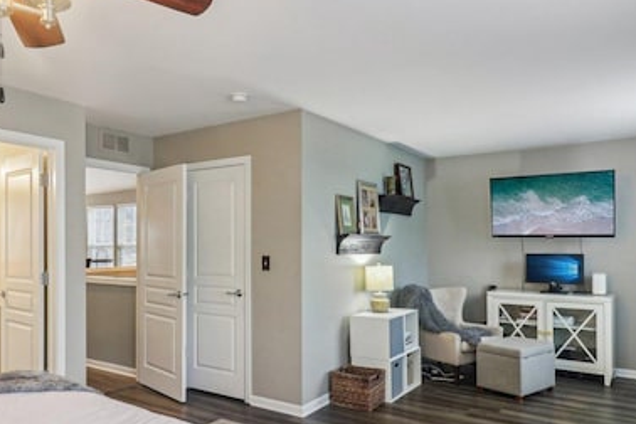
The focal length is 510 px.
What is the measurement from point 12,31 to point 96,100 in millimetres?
1096

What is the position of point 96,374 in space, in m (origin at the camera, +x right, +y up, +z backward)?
(-2.22, -1.63, -4.82)

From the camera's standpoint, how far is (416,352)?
463 centimetres

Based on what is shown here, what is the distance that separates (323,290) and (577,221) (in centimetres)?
287

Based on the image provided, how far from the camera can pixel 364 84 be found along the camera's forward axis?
3423 millimetres

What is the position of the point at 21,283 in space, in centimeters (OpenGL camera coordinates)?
(-221, -54, -361)

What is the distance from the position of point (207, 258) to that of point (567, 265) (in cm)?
363

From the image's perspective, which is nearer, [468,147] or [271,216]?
[271,216]

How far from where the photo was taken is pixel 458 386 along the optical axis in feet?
15.3

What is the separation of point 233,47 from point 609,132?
12.6 ft

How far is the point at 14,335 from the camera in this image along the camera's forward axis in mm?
3613

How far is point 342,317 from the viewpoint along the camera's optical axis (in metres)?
4.35

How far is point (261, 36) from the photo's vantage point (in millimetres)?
2626

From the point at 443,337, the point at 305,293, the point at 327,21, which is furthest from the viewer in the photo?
the point at 443,337

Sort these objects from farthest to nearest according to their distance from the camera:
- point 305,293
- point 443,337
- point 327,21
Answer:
point 443,337, point 305,293, point 327,21

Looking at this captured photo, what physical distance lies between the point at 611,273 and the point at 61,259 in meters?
5.07

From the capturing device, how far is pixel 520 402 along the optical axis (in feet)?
13.7

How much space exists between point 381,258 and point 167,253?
2.09 m

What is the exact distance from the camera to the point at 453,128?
474 centimetres

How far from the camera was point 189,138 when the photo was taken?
452 centimetres

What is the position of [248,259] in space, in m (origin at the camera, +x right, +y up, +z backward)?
(-0.58, -0.40, -4.11)

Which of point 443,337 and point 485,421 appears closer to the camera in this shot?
point 485,421
